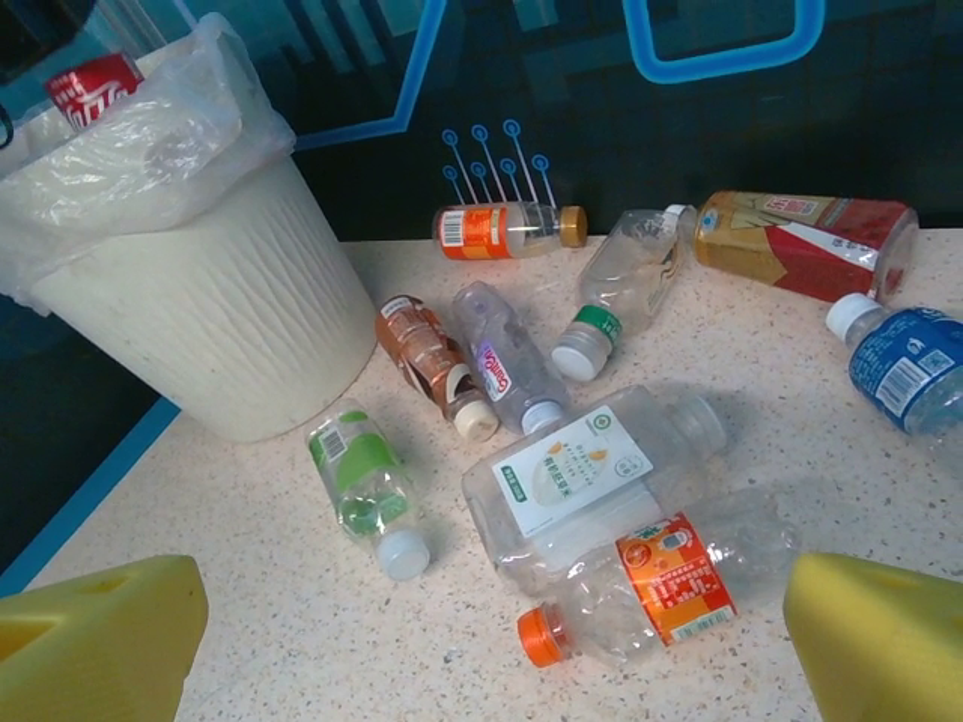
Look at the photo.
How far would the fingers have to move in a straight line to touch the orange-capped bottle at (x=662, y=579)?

approx 23.4 centimetres

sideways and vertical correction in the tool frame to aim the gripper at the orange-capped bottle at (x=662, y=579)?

Move the gripper 8.8 centimetres to the right and 15.5 centimetres down.

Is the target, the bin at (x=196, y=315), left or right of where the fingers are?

Looks like left.

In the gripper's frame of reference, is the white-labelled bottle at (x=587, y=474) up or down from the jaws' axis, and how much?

You'd move 14.5 centimetres down.

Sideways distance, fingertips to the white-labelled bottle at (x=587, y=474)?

I'd say 6.1 centimetres to the right.

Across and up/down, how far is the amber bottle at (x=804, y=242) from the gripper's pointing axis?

The sideways and vertical offset from the gripper's axis to the amber bottle at (x=804, y=242) is 22.1 centimetres to the right and 3.1 centimetres down.

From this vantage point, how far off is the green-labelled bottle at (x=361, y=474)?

Approximately 41.7 centimetres.

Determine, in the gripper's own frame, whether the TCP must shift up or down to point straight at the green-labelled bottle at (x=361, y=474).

You'd move down.

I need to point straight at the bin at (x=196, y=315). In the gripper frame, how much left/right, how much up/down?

In the end effector's frame, pointing the fingers straight at the bin at (x=196, y=315) calls for a shift of 23.0 centimetres to the left and 9.6 centimetres down.

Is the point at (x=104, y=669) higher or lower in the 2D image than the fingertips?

The point at (x=104, y=669) is lower in the 2D image.

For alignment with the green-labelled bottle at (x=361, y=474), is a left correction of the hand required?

Yes

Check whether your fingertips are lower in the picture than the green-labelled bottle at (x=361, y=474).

Yes.

